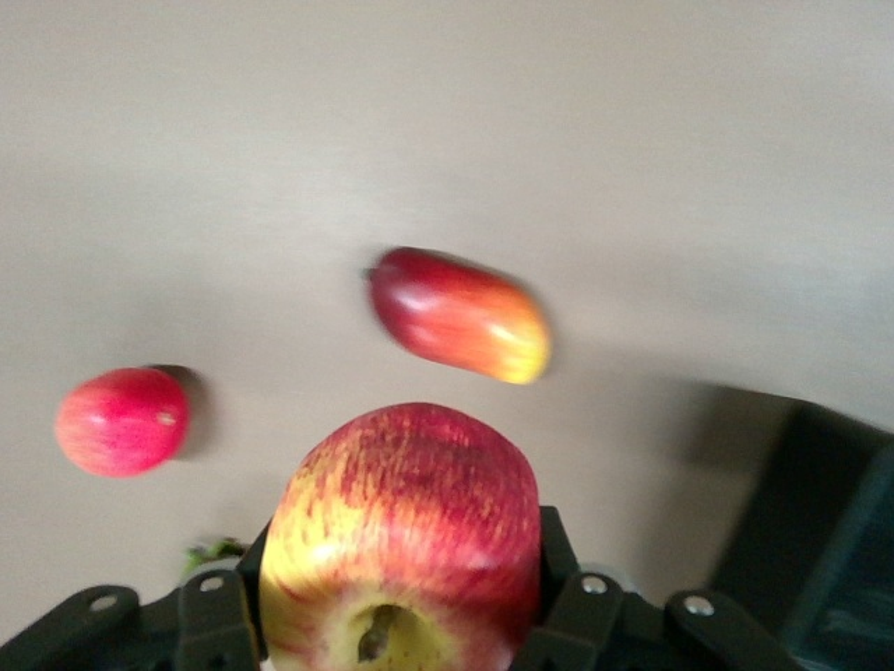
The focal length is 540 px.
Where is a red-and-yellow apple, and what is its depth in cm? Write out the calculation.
Position in the image: (122, 422)
Edges: (100, 376), (147, 470)
Size in the image = √((147 − 100)² + (470 − 376)²) = 105 px
True size ≈ 7.0 cm
Depth = focal length × true size ÷ size in the image = 540 × 7.0 ÷ 105 = 36.0 cm
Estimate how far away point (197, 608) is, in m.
0.103
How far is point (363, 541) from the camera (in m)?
0.108
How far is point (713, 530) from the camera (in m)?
0.378
